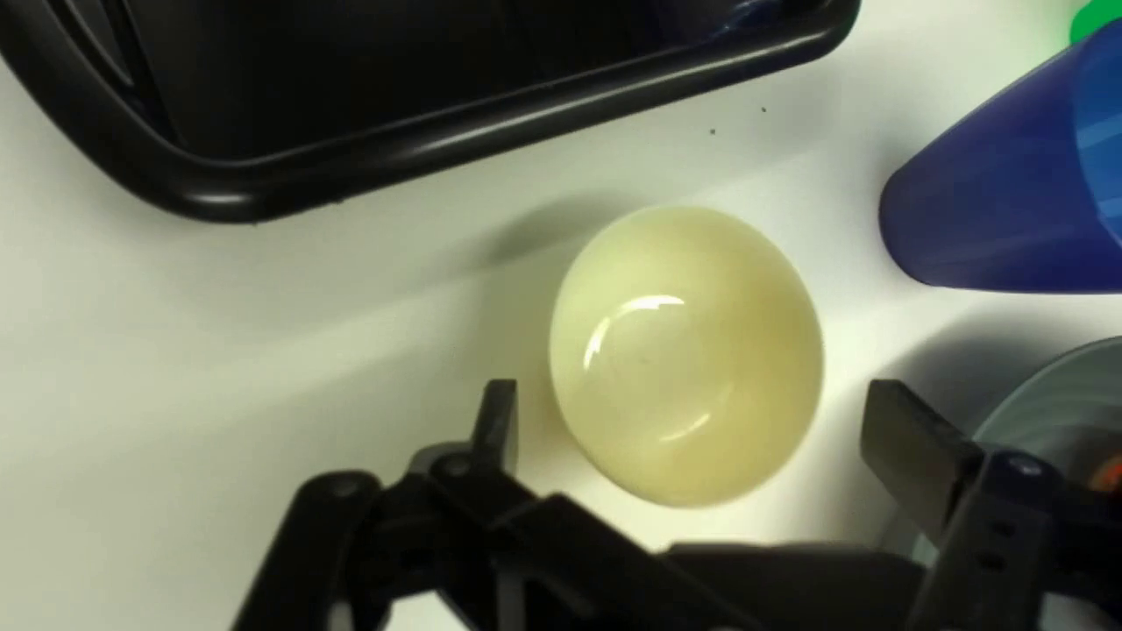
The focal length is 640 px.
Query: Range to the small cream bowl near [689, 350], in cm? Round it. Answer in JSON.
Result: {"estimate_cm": 21}
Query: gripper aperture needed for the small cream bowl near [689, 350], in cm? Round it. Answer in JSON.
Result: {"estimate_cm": 8}
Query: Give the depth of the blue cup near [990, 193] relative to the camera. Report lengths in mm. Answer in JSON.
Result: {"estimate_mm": 192}
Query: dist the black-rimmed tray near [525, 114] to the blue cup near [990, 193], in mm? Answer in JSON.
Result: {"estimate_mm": 140}
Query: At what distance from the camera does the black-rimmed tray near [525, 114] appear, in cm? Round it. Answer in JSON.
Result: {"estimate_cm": 18}
